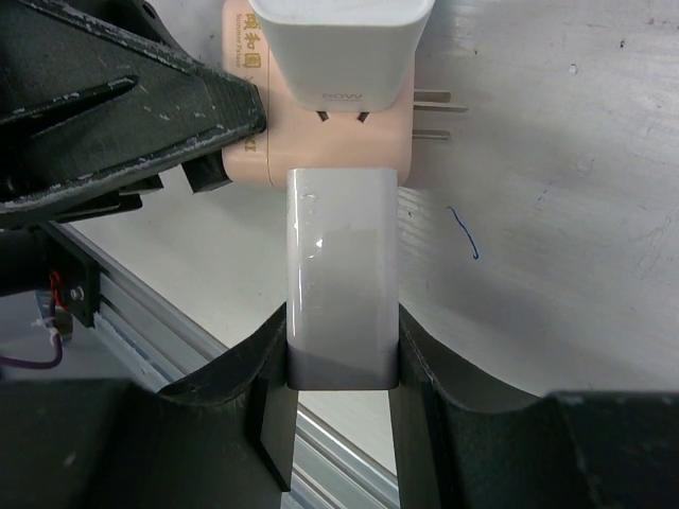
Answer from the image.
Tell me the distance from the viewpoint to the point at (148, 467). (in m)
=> 0.043 m.
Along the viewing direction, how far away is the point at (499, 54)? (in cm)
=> 14.6 cm.
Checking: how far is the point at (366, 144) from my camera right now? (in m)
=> 0.124 m.
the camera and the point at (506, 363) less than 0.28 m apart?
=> Yes.
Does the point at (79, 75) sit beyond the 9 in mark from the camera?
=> No.
